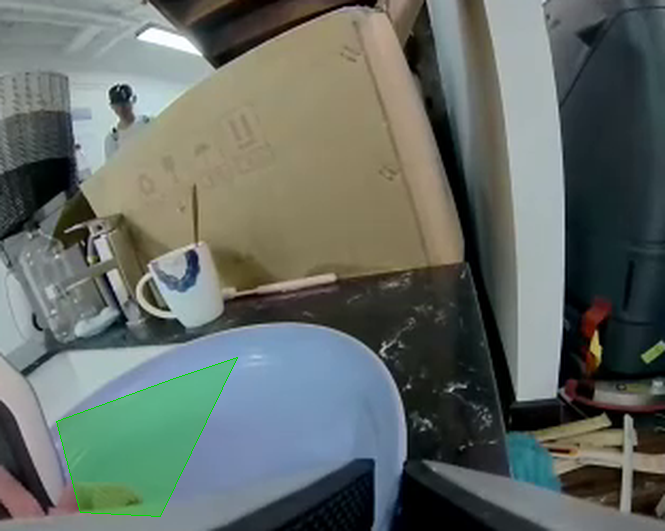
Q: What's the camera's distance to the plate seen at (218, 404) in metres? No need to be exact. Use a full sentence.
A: Measured from the camera, the plate seen at (218, 404) is 0.21 m away.
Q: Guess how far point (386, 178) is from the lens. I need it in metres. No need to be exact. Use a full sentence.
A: Point (386, 178) has a depth from the camera of 0.34 m.
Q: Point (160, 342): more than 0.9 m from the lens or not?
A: no
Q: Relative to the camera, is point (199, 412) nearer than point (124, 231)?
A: yes
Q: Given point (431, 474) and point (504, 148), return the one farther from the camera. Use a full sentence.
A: Seen from the camera, of point (431, 474) and point (504, 148) the further one is point (504, 148).
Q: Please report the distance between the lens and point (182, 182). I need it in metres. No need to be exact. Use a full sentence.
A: The scene depth at point (182, 182) is 0.41 m.
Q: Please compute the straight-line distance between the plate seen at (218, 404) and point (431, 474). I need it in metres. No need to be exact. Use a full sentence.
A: The real-world distance between the plate seen at (218, 404) and point (431, 474) is approximately 0.17 m.
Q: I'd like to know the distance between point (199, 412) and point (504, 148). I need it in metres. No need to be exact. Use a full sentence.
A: The segment joining point (199, 412) and point (504, 148) has a length of 0.58 m.
